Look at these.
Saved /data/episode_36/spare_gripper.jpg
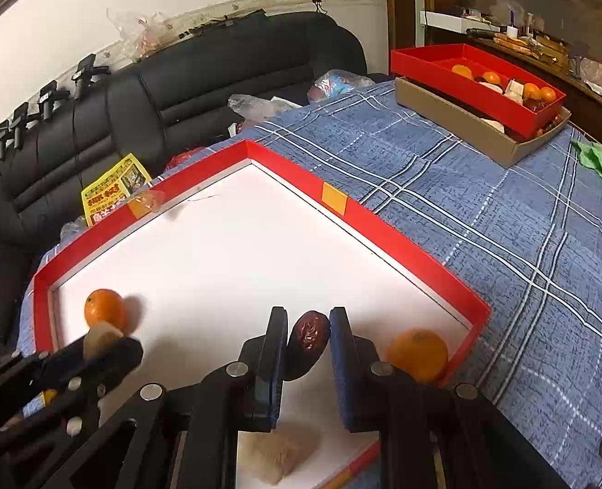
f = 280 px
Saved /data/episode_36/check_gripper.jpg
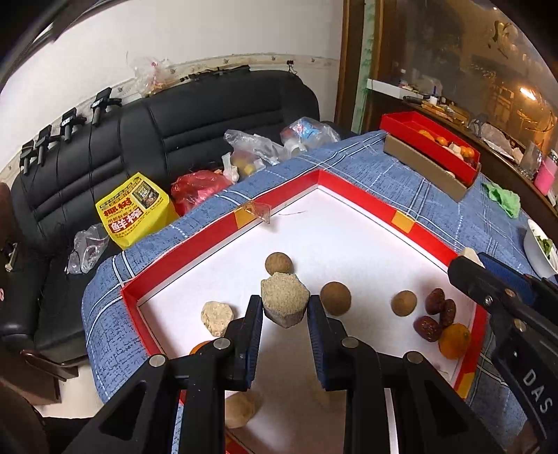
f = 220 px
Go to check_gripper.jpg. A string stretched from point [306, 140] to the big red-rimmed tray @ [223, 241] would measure 31.0 in.
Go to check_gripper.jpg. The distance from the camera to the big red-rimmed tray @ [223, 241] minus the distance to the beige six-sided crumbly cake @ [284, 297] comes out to 3.6 in.
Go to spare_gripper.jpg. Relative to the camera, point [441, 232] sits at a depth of 8.0 in.
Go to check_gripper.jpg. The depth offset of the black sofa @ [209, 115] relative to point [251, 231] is 23.8 in.
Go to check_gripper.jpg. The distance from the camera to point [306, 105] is 40.3 in.
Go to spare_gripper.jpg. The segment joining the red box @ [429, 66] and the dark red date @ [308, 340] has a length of 14.9 in.
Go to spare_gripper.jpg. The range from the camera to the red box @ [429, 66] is 11.7 in.
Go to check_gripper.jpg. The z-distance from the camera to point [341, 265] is 7.8 in.
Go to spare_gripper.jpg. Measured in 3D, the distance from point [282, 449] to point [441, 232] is 7.4 in.
